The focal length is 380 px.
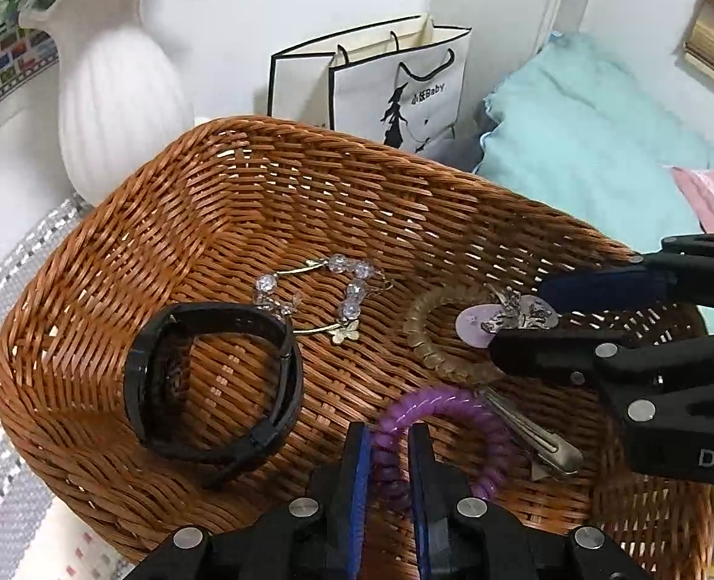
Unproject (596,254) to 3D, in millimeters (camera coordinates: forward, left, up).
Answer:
(149, -109, 19)

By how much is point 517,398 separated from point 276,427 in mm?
101

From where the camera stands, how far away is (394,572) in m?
0.10

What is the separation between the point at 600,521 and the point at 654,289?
0.328ft

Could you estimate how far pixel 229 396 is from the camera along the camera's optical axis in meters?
0.15

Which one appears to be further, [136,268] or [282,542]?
[136,268]

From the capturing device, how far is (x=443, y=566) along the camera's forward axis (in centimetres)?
6.2

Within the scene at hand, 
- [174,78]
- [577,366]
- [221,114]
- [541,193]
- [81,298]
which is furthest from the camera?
[221,114]

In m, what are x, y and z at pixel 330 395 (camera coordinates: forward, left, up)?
(0.146, 0.011, -0.042)

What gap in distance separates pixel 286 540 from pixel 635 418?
8.1 centimetres

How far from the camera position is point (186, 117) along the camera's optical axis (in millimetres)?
203

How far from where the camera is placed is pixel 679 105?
742mm

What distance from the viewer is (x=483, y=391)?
14.1cm

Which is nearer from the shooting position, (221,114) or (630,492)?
(630,492)

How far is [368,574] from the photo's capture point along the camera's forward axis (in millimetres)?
100

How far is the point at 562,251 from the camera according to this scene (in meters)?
0.16

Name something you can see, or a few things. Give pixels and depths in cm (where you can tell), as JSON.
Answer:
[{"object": "crystal bead bracelet", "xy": [332, 295]}, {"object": "white paper bag", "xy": [394, 86], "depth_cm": 39.6}, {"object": "silver butterfly hair clip", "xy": [513, 313], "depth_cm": 15.4}, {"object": "white ribbed vase", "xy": [111, 92], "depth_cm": 15.1}, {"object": "brown wicker basket", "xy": [93, 307], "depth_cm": 14.5}, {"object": "black watch band", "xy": [209, 381]}]

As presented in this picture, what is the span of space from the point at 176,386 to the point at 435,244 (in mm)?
131
